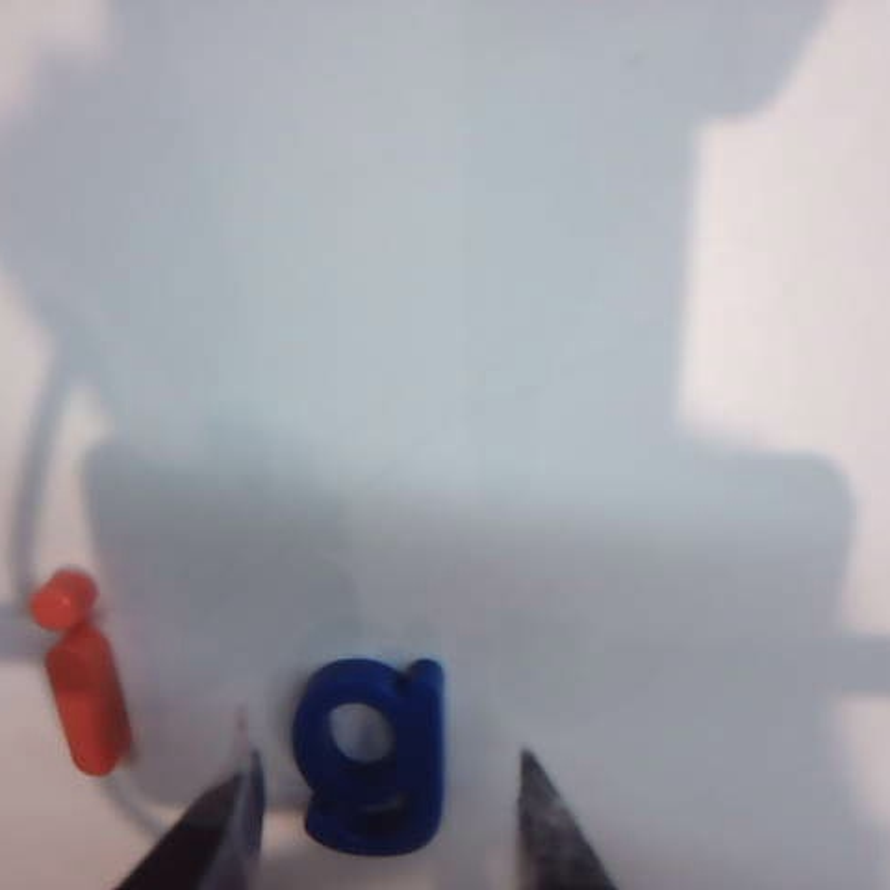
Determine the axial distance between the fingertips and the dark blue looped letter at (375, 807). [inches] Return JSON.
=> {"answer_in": 0.8}
